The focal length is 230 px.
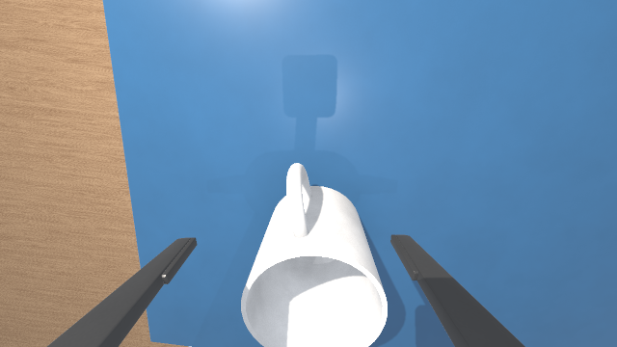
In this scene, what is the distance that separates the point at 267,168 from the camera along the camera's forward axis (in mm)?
215

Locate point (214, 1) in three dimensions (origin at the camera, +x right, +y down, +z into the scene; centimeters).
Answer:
(-7.1, -12.9, 17.5)

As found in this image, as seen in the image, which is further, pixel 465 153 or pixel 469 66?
pixel 465 153

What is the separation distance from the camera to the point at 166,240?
0.24 metres

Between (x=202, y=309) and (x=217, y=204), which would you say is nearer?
(x=217, y=204)

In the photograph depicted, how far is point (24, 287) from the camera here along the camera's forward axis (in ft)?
4.16

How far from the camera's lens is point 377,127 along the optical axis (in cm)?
20.0

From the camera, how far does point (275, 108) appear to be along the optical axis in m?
0.20

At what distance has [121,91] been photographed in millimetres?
198

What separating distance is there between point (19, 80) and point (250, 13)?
1347mm

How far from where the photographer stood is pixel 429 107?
0.633 ft

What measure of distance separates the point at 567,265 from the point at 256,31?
368mm

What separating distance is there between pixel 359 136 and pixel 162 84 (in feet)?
0.56

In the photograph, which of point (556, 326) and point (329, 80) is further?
point (556, 326)

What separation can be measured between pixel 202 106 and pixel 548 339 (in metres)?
0.45

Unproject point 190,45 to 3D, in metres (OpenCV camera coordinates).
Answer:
(-0.094, -0.101, 0.185)

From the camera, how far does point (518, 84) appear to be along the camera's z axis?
18.5 centimetres

